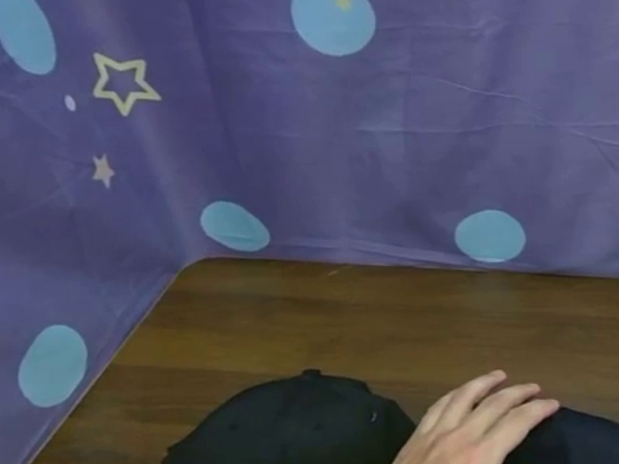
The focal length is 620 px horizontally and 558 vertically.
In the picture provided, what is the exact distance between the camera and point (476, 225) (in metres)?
0.72

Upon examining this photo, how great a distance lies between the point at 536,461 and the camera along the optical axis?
0.41 meters

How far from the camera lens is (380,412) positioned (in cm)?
48.1

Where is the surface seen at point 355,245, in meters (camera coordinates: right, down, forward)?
(0.058, 0.019, 0.804)

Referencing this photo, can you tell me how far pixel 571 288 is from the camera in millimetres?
717

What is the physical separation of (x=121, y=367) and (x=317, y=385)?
11.63 inches

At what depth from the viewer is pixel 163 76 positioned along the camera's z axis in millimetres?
714

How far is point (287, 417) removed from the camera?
1.521ft

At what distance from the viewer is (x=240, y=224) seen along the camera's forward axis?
818 mm

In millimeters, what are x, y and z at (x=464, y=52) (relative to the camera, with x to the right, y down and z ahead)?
(143, -185, 584)

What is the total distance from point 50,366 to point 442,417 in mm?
393

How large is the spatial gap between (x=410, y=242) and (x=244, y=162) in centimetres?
21.2

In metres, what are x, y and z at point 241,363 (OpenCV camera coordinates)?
(-0.069, 0.154, 0.690)

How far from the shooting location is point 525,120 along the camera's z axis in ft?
2.05

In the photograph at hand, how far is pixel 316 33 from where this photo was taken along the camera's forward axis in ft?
1.97
